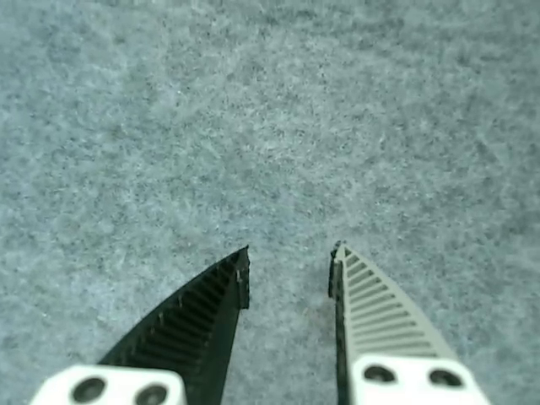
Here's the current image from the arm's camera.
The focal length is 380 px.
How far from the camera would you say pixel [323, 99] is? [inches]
About 4.9 inches.
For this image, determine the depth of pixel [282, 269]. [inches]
About 5.1 inches.
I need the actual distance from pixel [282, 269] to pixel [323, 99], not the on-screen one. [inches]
About 2.3 inches.
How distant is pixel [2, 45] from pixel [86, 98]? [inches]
About 1.4 inches.
